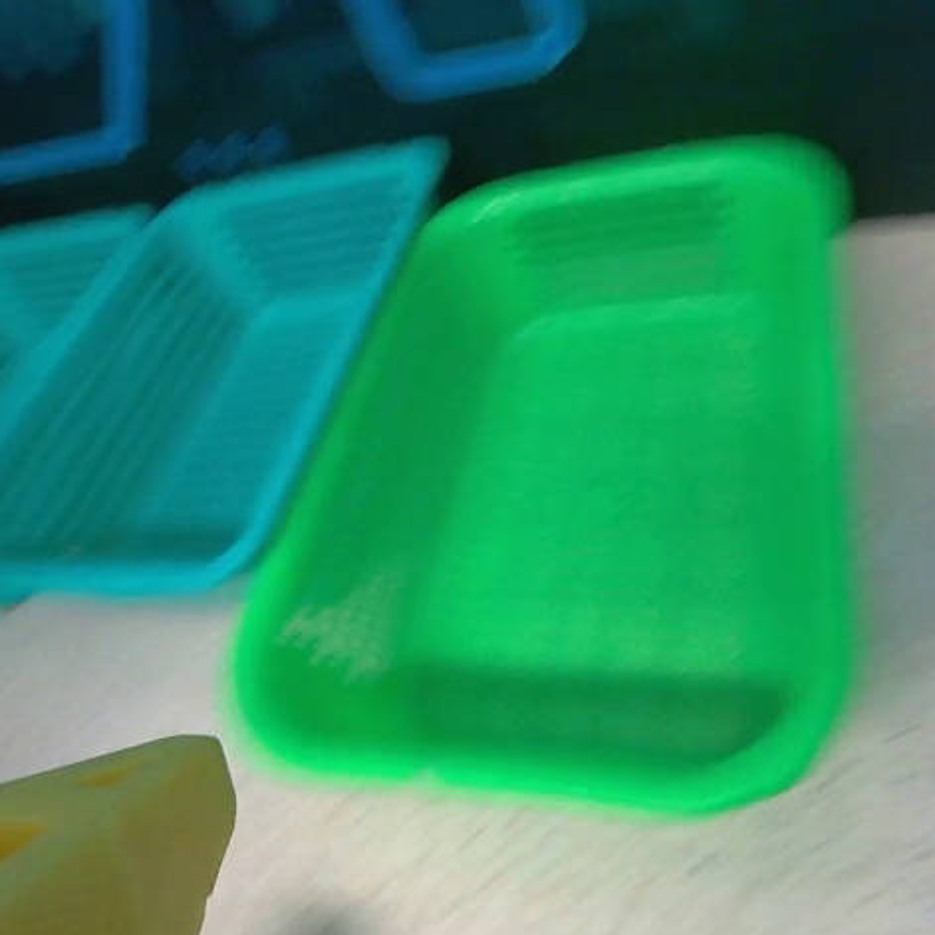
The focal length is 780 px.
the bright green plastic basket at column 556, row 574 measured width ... 9.9 inches
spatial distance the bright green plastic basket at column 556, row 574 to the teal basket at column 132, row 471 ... 13.6 inches
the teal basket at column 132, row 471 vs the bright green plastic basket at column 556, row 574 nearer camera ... The bright green plastic basket
